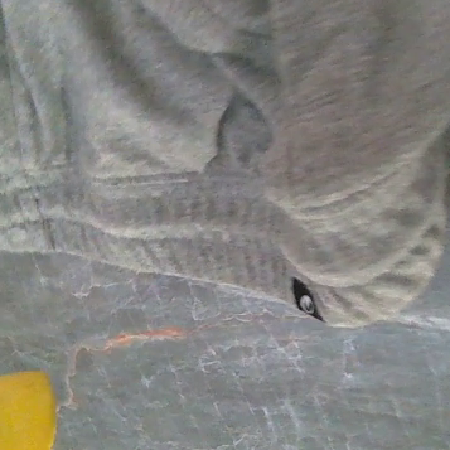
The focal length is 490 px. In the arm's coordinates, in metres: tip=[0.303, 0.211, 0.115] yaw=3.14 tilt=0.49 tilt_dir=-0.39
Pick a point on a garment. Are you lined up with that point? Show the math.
Garment: at (216, 97)
Where the gripper would land: (353, 286)
Error right in the picture ≈ -0.061 m
Error up in the picture ≈ 0.050 m
Picture right, in the arm's axes = (cos(yaw), sin(yaw)) = (cos(3.14), sin(3.14)) = (-1.000, 0.002)
Picture up, in the arm's axes = (-sin(yaw), cos(yaw)) = (-0.002, -1.000)
Move = error right × picture right + error up × picture up = -0.061 × (-1.000, 0.002) + 0.050 × (-0.002, -1.000) = (0.061, -0.050) m
New position = tip + move = (0.303, 0.211) + (0.061, -0.050) = (0.364, 0.161) m
Length of the move = √(0.061² + (-0.050)²) = 0.079 m
Lined up (within 0.02 m)? 0.079 ≥ 0.02, so no
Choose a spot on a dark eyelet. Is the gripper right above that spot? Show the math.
Dark eyelet: at (305, 303)
Where the gripper would land: (353, 286)
Error right in the picture ≈ -0.021 m
Error up in the picture ≈ -0.017 m
Picture right, in the arm's axes = (cos(yaw), sin(yaw)) = (cos(3.14), sin(3.14)) = (-1.000, 0.002)
Picture up, in the arm's axes = (-sin(yaw), cos(yaw)) = (-0.002, -1.000)
Move = error right × picture right + error up × picture up = -0.021 × (-1.000, 0.002) + (-0.017) × (-0.002, -1.000) = (0.021, 0.017) m
New position = tip + move = (0.303, 0.211) + (0.021, 0.017) = (0.324, 0.228) m
Length of the move = √(0.021² + 0.017²) = 0.027 m
Lined up (within 0.02 m)? 0.027 ≥ 0.02, so no
